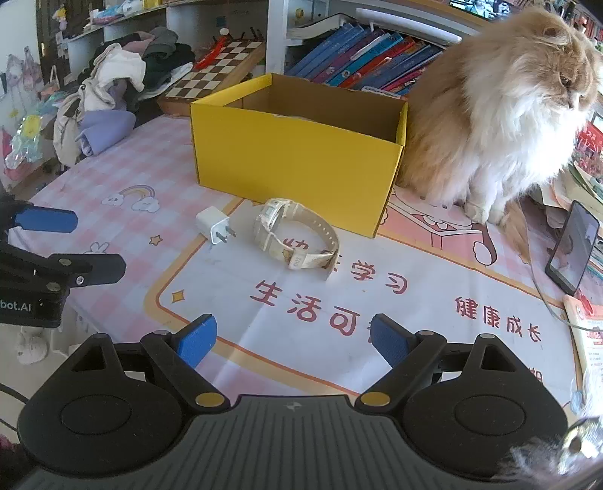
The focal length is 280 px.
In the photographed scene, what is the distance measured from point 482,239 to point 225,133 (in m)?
0.364

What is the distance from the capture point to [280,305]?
244mm

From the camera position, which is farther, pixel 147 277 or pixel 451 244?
pixel 451 244

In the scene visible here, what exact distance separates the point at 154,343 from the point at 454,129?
388 millimetres

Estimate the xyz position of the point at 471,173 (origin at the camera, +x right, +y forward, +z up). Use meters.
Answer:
(0.252, 0.327, 0.109)

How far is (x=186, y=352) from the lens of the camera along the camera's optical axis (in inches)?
3.78

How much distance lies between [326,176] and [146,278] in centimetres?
20.8

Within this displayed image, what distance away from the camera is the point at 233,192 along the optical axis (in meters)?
0.344

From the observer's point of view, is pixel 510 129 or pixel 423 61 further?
pixel 423 61

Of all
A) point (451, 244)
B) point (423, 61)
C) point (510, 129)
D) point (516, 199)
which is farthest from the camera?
point (423, 61)

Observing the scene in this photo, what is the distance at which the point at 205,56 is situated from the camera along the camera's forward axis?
22.31 inches

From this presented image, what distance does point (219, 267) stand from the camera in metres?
0.268

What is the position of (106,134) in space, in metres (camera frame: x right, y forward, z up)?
(-0.356, 0.418, 0.223)

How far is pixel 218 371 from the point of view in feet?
0.649

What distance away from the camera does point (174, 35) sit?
0.565 metres

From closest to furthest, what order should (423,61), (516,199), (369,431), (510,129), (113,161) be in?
1. (369,431)
2. (510,129)
3. (516,199)
4. (113,161)
5. (423,61)

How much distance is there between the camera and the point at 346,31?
50.1cm

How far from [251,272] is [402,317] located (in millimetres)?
149

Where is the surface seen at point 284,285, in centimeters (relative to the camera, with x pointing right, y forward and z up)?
(-0.8, 25.9, -3.1)

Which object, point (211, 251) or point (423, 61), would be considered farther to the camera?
point (423, 61)

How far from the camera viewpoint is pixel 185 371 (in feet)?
0.219

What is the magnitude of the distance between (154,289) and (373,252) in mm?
228

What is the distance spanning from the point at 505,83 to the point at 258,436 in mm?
358
